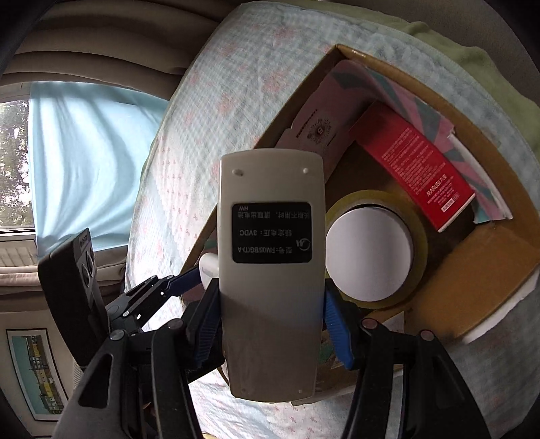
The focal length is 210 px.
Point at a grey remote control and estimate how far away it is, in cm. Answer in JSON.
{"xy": [270, 270], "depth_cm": 9.8}
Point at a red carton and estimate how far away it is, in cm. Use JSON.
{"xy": [419, 165], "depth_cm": 11.2}
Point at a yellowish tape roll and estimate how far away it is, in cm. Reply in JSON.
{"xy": [420, 251], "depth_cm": 11.2}
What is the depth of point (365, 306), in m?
0.15
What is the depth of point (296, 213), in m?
0.10
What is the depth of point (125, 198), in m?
0.95
